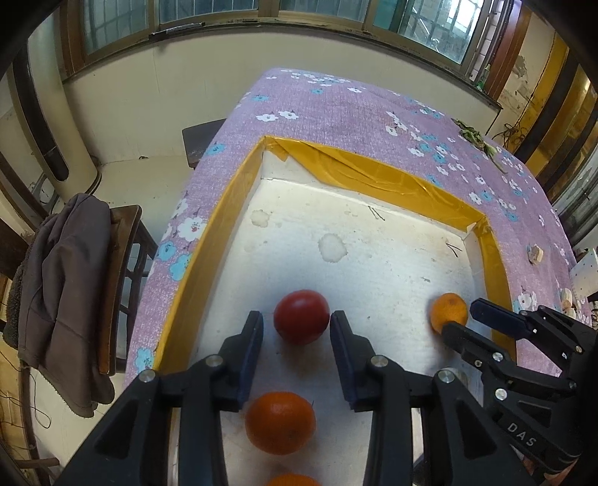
**How wide should I open the fingers to get around the round red tomato-like fruit near [301, 317] in cm?**
Approximately 3.1 centimeters.

**Quick one: depth of the round red tomato-like fruit near [301, 317] in cm?**
Approximately 11.2 centimeters.

**From this vantage point, how far off is the glossy orange mandarin near [280, 423] in cm?**
Approximately 8.2 centimeters.

**What distance is there between the glossy orange mandarin near [280, 423] and the round red tomato-like fruit near [301, 317] in cm?**
Approximately 5.3 centimeters.

